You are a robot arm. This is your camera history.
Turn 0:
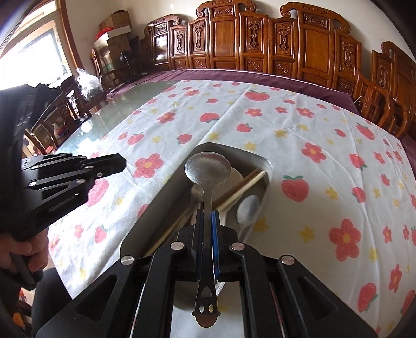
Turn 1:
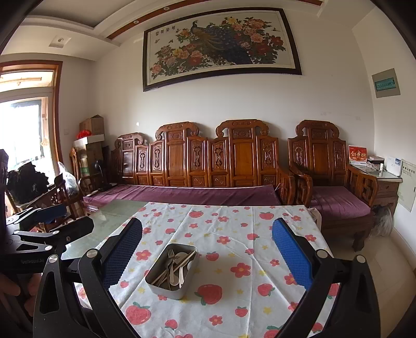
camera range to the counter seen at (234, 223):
74 centimeters
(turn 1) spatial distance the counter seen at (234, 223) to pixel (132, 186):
148 centimeters
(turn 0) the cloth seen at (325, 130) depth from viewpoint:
31 centimeters
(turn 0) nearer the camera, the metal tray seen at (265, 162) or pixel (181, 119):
The metal tray seen at (265, 162)
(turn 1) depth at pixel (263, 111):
142 centimeters
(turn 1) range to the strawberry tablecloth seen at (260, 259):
49 centimeters
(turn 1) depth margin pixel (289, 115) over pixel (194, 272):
89 centimeters
